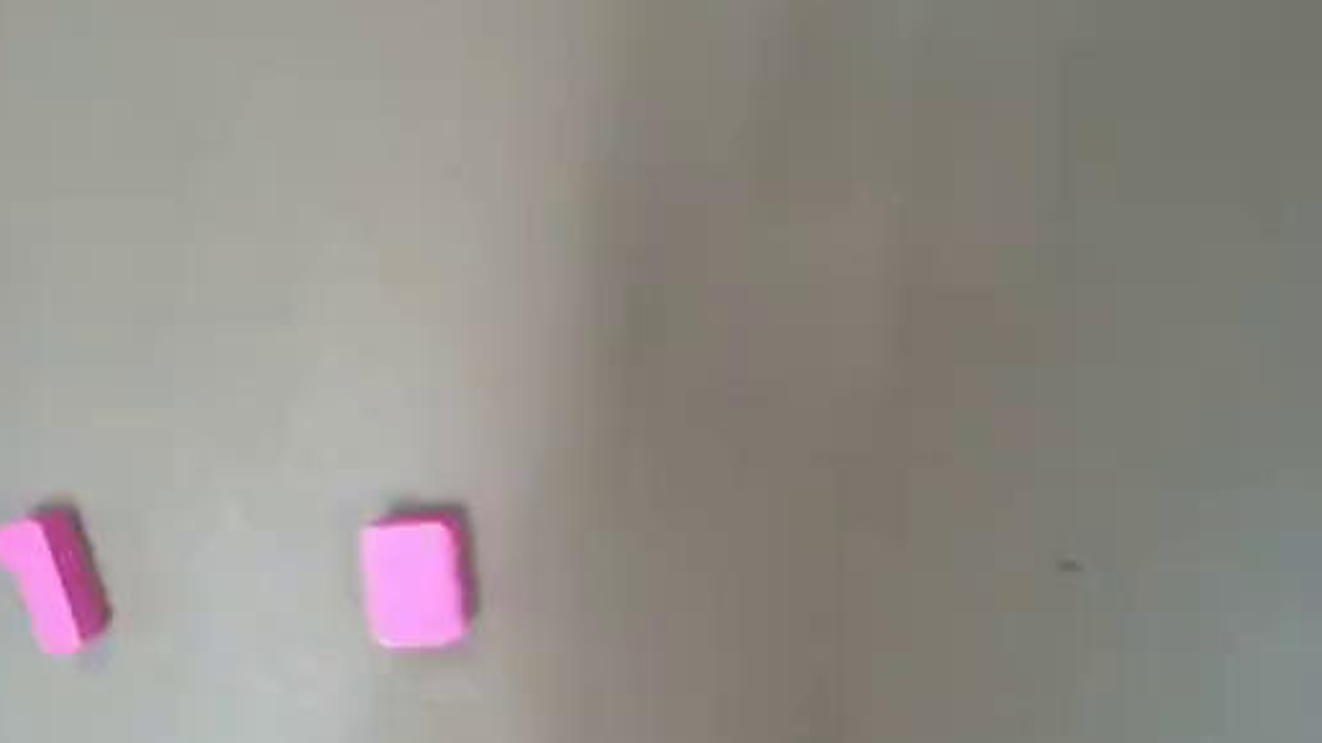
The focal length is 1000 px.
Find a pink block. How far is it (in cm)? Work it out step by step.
Position in the image: (42, 547)
Endpoints: (25, 518), (86, 640)
Span in pixels = sqrt((86 - 25)^2 + (640 - 518)^2) = 136 px
Physical span ≈ 3.6 cm
Distance from the camera = focal length * physical span / span in pixels = 1000 * 3.6 / 136 = 26.5 cm
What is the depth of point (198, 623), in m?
0.28
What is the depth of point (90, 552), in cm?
27.6
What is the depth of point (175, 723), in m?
0.28
